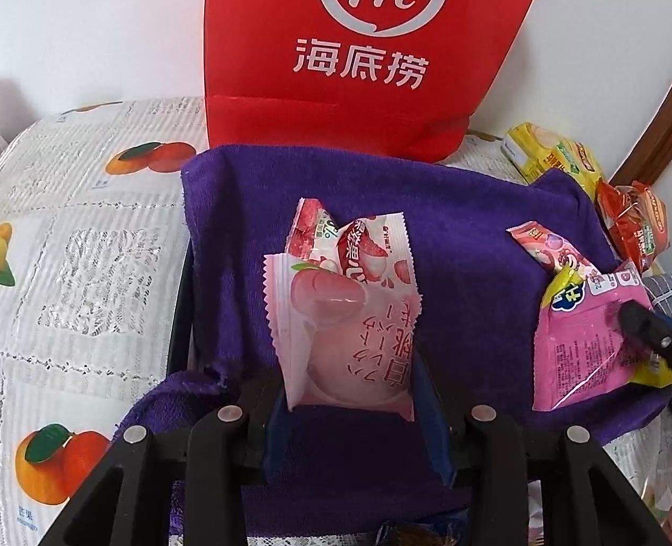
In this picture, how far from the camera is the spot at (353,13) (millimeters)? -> 160 mm
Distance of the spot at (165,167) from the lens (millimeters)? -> 227 mm
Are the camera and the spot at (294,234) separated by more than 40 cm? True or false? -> false
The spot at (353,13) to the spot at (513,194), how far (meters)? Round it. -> 0.19 m
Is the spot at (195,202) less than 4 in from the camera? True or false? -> false
